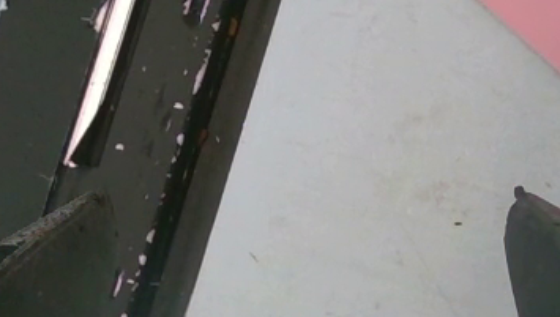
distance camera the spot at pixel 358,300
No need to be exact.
35 cm.
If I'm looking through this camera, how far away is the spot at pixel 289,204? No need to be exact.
36 cm.
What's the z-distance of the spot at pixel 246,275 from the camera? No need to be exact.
36 cm.
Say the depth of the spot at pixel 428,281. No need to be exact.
35 cm.
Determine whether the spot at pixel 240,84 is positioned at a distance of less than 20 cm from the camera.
No.
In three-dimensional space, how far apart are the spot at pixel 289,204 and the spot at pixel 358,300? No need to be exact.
6 cm.
